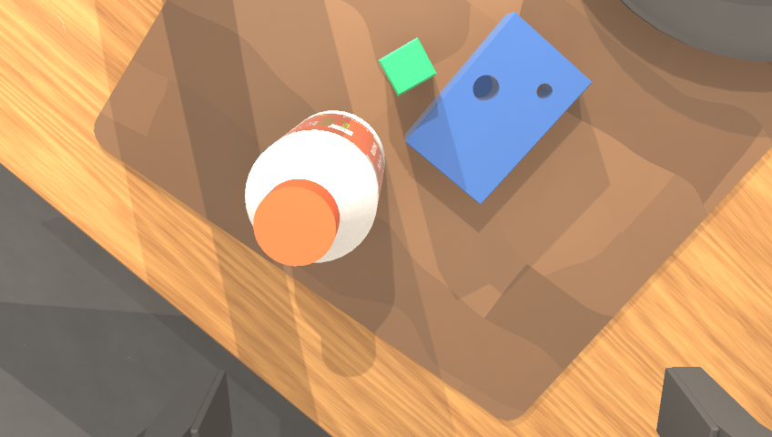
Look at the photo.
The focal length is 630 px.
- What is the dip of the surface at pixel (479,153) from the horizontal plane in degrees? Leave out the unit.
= 0
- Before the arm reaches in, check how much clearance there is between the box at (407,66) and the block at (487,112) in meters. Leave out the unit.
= 0.011
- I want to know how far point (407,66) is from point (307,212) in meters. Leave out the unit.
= 0.094
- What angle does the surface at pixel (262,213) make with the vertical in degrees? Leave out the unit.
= 90
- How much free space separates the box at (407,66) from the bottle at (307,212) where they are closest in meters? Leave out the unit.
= 0.026
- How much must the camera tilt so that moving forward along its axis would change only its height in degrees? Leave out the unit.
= 16
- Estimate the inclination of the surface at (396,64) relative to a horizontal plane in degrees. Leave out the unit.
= 0
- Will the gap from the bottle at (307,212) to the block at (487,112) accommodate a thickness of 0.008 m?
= yes
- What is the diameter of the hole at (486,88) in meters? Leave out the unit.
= 0.013
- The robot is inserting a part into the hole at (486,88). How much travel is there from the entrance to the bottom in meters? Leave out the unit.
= 0.026
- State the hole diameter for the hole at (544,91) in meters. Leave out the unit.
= 0.008
